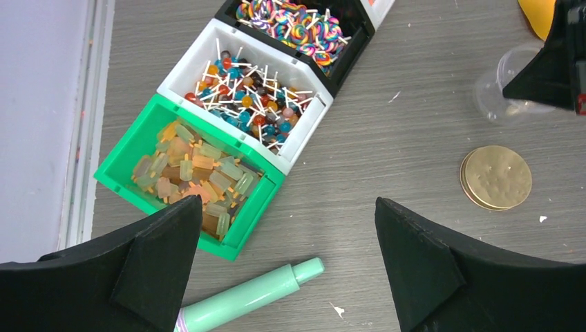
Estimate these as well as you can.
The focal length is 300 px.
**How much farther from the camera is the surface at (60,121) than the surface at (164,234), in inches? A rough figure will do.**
14 inches.

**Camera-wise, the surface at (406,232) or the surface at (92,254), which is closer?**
The surface at (92,254).

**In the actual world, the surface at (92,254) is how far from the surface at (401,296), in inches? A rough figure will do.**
4 inches.

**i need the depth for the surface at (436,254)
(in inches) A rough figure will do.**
3 inches.

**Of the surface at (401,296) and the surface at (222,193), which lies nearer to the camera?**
The surface at (401,296).

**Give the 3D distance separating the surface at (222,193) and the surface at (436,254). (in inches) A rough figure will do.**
12 inches.

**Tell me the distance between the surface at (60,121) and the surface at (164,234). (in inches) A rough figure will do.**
19 inches.

